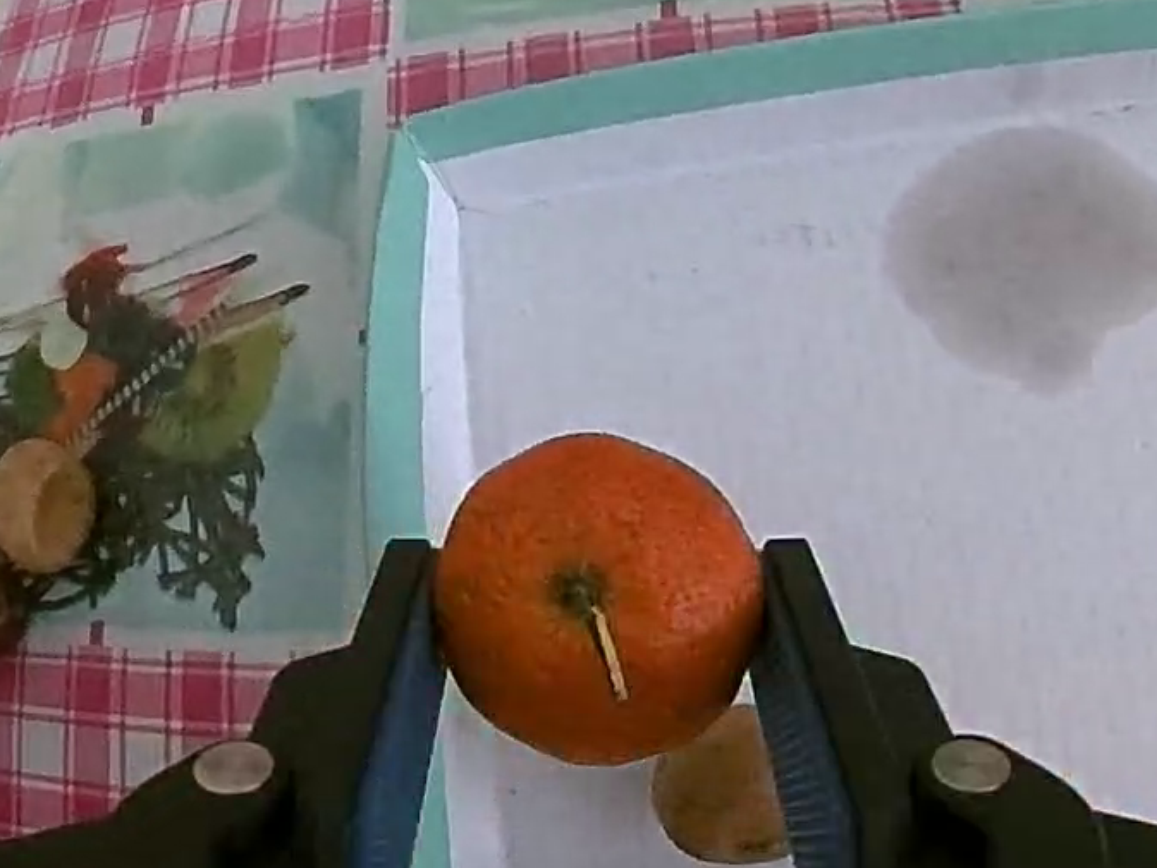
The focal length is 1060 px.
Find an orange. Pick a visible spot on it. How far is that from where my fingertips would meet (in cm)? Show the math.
Where the fingertips would meet: at (596, 589), depth ≈ 12.9 cm
Orange: at (595, 588), depth ≈ 9.8 cm
Ahead = object depth − fingertip depth = 9.8 − 12.9 = -3.1 cm
Right of the fingertips ≈ 0.0 cm
Down from the fingertips ≈ -0.9 cm
Distance = √(ahead² + right² + down²) = √((-3.1)² + 0.0² + (-0.9)²) = 3.2 cm
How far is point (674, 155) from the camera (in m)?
0.188
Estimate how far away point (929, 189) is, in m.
0.183
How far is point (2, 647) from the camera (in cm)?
17.7
